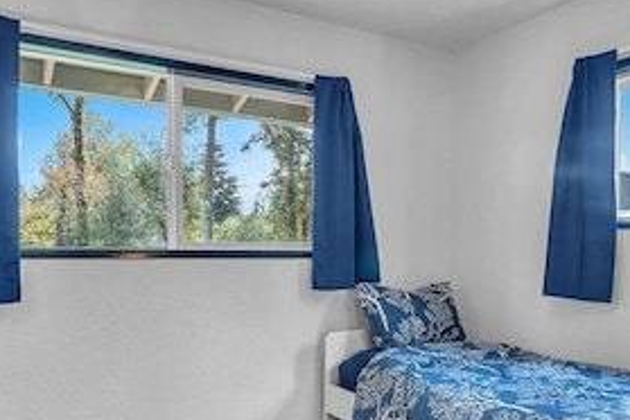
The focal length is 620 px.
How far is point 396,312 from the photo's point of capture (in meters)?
3.29

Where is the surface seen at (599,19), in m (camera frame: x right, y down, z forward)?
(1.37, -0.90, 3.13)

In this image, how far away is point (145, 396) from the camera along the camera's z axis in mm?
2848

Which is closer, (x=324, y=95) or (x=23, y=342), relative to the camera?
(x=23, y=342)

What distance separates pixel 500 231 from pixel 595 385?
1.26 m

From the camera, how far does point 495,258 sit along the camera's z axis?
3.57 m

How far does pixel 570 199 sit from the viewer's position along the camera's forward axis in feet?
10.1

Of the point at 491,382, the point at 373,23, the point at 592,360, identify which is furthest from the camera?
the point at 373,23

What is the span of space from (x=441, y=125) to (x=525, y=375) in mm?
1813

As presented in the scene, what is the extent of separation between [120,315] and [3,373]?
1.78 feet

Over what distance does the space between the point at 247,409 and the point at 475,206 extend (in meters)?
1.79

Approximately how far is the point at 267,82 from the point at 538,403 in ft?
6.79

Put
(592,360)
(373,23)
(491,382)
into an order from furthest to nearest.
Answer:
(373,23), (592,360), (491,382)

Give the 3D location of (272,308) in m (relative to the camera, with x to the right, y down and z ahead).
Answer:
(-0.23, 0.53, 3.24)

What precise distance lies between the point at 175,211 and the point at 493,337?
1937 millimetres

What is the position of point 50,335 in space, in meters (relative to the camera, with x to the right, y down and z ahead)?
(-1.16, 0.56, 2.68)

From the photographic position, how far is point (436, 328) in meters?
3.37

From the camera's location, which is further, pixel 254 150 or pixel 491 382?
pixel 254 150

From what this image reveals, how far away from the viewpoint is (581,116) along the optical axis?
3079 mm

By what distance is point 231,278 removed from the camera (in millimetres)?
3140

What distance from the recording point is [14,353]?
2.59 m

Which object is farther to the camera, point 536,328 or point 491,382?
point 536,328

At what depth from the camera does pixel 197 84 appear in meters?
3.17
